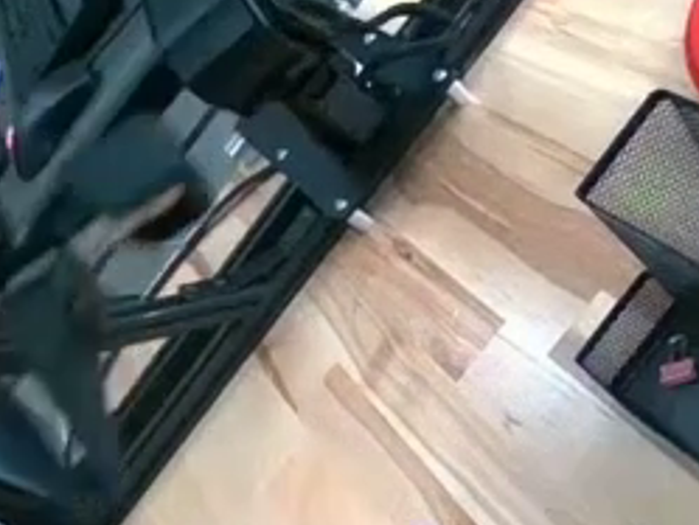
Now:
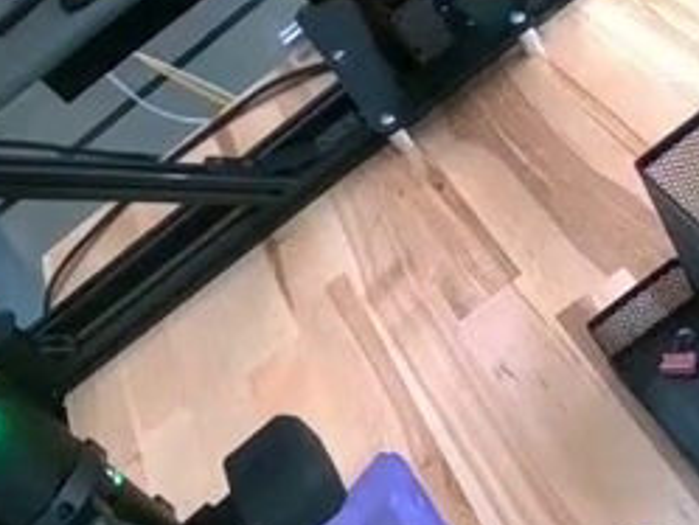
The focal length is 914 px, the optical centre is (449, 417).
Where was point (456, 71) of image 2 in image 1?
[395, 140]
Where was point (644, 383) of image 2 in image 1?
[649, 400]
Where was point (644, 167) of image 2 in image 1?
[585, 194]
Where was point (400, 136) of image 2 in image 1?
[357, 216]
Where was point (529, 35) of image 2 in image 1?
[455, 87]
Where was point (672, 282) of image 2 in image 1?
[649, 293]
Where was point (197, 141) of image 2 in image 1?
[173, 270]
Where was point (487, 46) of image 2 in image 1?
[418, 109]
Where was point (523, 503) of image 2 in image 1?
out of view
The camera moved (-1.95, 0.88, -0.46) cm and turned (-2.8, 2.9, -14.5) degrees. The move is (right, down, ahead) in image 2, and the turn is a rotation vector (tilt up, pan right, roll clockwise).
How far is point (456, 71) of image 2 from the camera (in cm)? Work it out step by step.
Match in image 1: (395, 140)
Lens distortion: small
Without the rotation = (395, 140) rotated by (2.8, -2.9, 14.5) degrees = (426, 79)
Parallax in x = 426 − 456 = -30 px
Pixels from centre = 426 − 449 = -23 px
Depth = (focal length × move right − pixels from centre × move ahead) ÷ parallax = (914 × (-1.95) − (-23) × (-0.46)) ÷ (-30) = (-1782.3 − 10.58) ÷ (-30) = -1792.88 ÷ (-30) = 59.8 cm
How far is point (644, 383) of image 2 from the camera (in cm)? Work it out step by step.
Match in image 1: (649, 400)
Lens distortion: small
Without the rotation = (649, 400) rotated by (2.8, -2.9, 14.5) degrees = (605, 401)
Parallax in x = 605 − 644 = -39 px
Pixels from centre = 605 − 449 = 156 px
Depth = (focal length × move right − pixels from centre × move ahead) ÷ parallax = (914 × (-1.95) − 156 × (-0.46)) ÷ (-39) = (-1782.3 − (-71.76)) ÷ (-39) = -1710.54 ÷ (-39) = 43.9 cm
